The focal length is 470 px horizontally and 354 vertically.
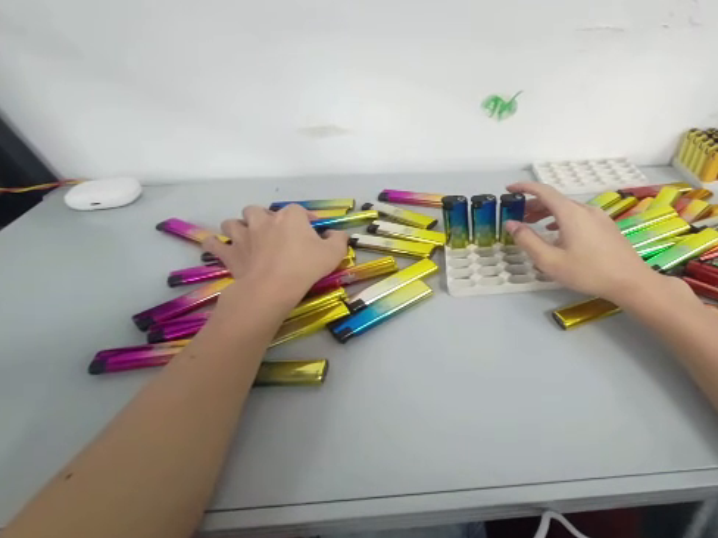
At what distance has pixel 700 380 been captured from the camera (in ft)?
0.831

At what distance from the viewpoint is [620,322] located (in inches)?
12.82

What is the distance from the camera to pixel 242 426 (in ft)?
1.111

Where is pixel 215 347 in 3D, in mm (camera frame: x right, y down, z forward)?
(-76, 56, 324)

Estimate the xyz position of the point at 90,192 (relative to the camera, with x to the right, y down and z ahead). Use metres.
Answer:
(-0.258, -0.109, 0.561)

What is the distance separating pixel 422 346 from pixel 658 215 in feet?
0.858

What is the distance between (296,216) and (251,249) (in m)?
0.047

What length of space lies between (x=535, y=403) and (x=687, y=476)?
0.311 ft

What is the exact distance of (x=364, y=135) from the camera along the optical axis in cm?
51.7

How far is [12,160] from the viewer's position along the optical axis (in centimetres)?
61.3

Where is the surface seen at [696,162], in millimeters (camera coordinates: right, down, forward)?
(361, -146, 420)

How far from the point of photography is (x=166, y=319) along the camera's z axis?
0.416 metres

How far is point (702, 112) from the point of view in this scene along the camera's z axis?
16.37 inches

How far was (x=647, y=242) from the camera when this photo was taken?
36.7cm

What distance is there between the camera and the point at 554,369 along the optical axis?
31.6 centimetres
